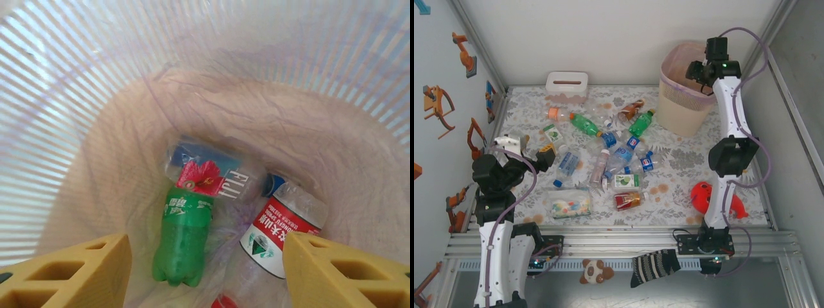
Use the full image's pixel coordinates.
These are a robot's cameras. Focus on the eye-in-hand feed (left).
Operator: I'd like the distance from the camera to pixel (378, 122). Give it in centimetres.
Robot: Roughly 15.1 centimetres from the viewpoint.
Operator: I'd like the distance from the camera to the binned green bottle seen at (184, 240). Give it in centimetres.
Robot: Roughly 29.8 centimetres from the viewpoint.
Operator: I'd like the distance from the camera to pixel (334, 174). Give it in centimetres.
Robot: Roughly 24.2 centimetres from the viewpoint.
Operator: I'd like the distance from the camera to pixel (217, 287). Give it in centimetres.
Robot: Roughly 32.6 centimetres from the viewpoint.
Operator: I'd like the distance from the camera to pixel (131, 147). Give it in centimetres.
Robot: Roughly 23.0 centimetres from the viewpoint.
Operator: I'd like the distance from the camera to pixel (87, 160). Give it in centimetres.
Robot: Roughly 19.5 centimetres from the viewpoint.
